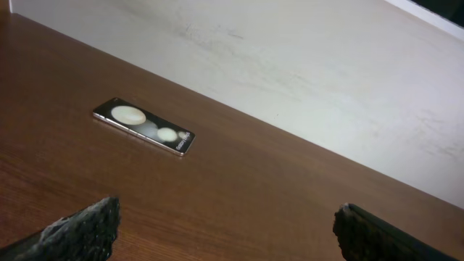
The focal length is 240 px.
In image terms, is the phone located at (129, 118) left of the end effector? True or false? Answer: true
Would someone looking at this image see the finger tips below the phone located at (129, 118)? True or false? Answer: True.
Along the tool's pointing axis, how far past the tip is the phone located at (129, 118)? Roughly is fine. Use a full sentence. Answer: Depth-wise, along the approach, the phone located at (129, 118) lies in front of the fingers by 0.30 meters.
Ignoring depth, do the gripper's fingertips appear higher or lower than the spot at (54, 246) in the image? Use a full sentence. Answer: In the image, the gripper's fingertips appear higher than the spot at (54, 246).
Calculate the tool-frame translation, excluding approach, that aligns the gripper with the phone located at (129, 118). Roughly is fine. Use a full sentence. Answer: The alignment correction needed for the phone located at (129, 118) in the end effector's frame is 0.18 meters left and 0.08 meters down.
